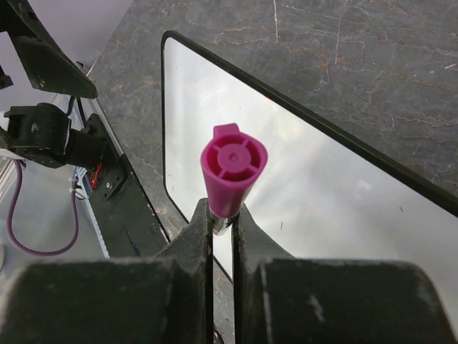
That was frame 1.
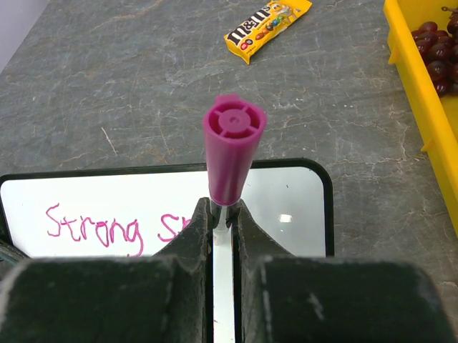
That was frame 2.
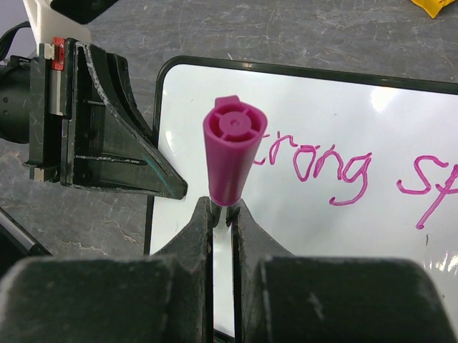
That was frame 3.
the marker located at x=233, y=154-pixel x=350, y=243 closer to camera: marker located at x=233, y=154
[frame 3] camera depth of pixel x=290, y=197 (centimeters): 18.3
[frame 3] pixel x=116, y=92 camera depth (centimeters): 21.5
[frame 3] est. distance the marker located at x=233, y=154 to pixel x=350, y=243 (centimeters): 14.3
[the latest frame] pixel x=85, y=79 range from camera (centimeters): 18.9
